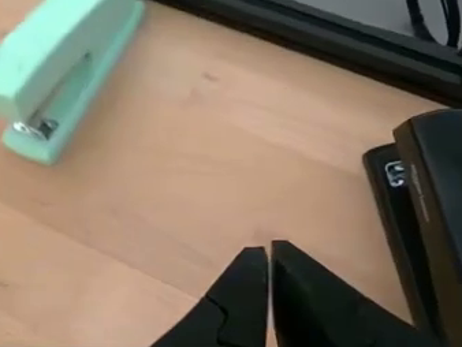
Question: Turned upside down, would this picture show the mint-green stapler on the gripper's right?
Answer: yes

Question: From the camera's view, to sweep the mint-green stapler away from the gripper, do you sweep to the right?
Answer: no

